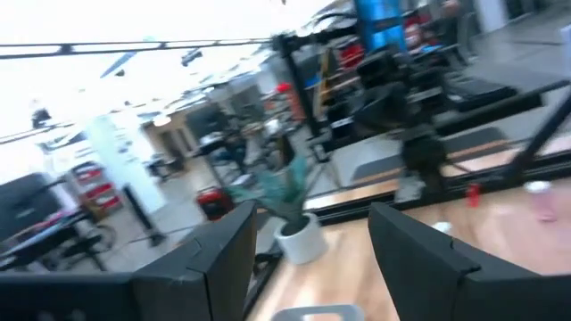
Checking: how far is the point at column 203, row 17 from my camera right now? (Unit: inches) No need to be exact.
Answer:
170 inches from the camera.
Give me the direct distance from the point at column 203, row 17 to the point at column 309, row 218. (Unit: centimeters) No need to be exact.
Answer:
About 451 centimeters.
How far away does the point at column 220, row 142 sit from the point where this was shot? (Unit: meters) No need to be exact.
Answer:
It's 4.01 meters away.
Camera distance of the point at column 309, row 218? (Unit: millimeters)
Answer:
It's 671 millimeters away.
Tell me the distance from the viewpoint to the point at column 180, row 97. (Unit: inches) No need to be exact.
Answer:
The depth is 185 inches.
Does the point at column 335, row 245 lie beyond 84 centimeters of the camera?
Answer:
No.
